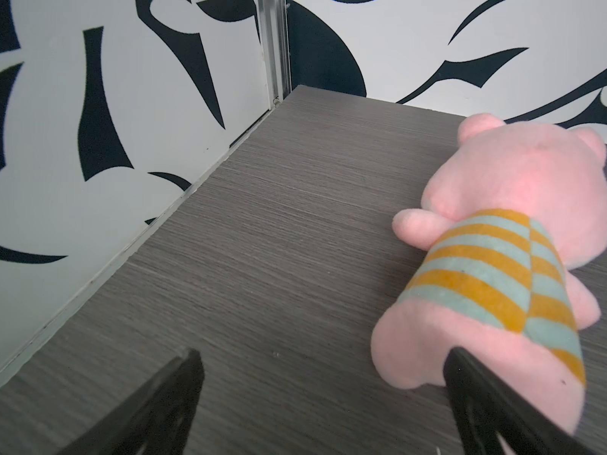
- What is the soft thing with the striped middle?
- A pink plush toy
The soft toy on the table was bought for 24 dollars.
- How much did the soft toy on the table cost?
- 24 dollars
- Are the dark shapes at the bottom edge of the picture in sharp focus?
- No, the dark shapes at the bottom edge look blurry.
- The pink plush toy at pixel (519, 236): does the gripper go up or down in its camera picture to point straight at it? Return JSON.
- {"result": "up"}
- Estimate the left/right move needed to align the gripper with the pink plush toy at pixel (519, 236). (Unit: inches) Return JSON. Positive means right.
- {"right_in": 4.0}
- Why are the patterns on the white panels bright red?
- The patterns on the white panels aren't red; they are dark, close to black.
